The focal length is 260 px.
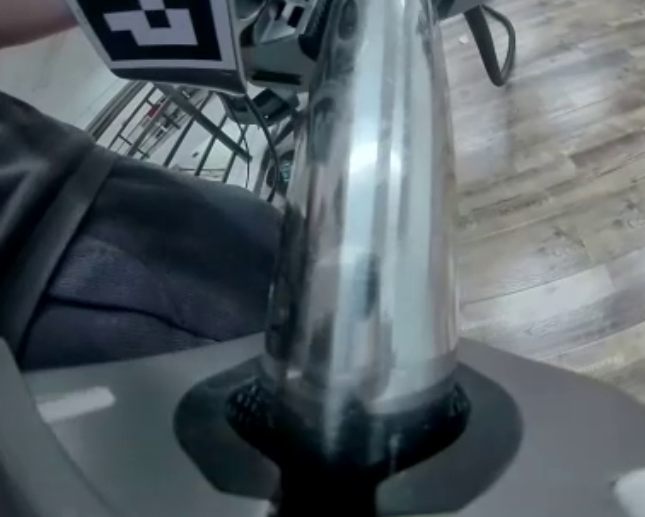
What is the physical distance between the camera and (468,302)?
713 millimetres

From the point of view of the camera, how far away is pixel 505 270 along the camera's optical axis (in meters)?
0.670

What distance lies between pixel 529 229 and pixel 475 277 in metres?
0.234

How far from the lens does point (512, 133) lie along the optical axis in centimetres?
76.3

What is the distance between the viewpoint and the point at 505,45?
882mm

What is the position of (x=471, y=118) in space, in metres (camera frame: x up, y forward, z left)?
(0.593, 0.896, -0.652)

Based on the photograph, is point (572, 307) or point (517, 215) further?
point (517, 215)

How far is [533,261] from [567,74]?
934mm

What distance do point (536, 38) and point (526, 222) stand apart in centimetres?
117.9

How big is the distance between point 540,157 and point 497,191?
216 millimetres

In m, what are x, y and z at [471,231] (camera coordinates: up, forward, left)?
(0.075, 0.772, -0.495)

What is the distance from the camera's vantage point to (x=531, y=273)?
24.45 inches

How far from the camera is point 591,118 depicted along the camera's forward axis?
0.565 m

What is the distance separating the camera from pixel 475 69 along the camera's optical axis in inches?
38.03

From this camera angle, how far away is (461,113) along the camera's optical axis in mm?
936

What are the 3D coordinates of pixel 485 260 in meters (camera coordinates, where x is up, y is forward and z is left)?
(-0.024, 0.718, -0.503)

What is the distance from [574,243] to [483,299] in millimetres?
326

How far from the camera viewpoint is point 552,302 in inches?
22.24

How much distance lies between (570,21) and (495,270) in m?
1.589
